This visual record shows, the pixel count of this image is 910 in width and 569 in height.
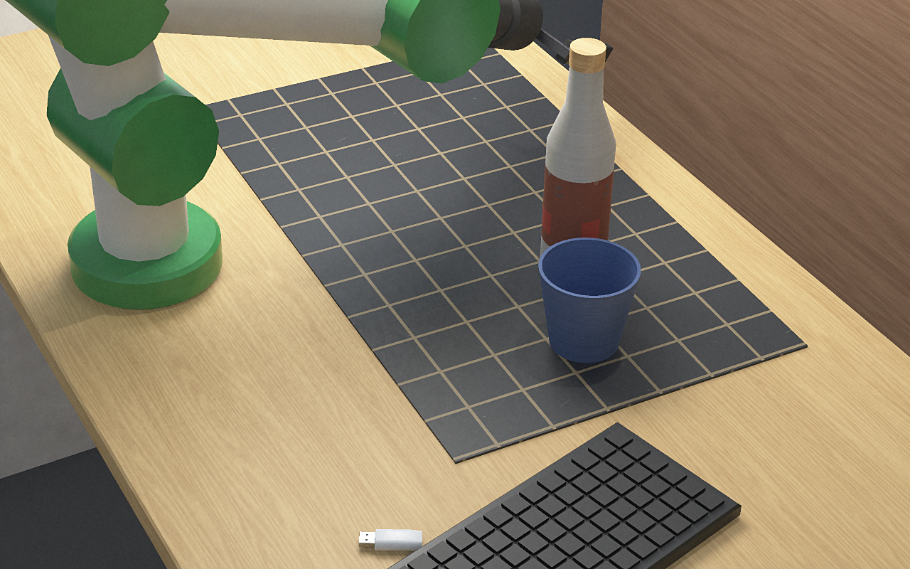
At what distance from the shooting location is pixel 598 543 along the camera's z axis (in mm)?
1317

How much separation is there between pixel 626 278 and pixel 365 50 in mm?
557

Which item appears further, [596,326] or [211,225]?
[211,225]

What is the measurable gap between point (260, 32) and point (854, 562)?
635 millimetres

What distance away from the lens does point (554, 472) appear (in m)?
1.382

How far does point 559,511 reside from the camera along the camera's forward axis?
1.345 m

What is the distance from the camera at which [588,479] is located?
1.372m

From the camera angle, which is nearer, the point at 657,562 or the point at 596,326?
the point at 657,562

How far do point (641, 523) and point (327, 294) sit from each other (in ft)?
1.299

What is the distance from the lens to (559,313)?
4.851ft

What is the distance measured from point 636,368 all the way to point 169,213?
1.398 feet

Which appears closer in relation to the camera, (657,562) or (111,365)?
(657,562)

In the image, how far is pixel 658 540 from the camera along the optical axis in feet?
4.329

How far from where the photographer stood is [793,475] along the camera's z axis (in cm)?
140.5

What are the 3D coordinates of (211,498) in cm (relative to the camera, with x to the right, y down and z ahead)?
(-18.8, 16.6, 137.2)

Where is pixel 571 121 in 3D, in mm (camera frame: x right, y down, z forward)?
(98, -138, 1503)

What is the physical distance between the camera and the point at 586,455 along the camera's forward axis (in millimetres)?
1394
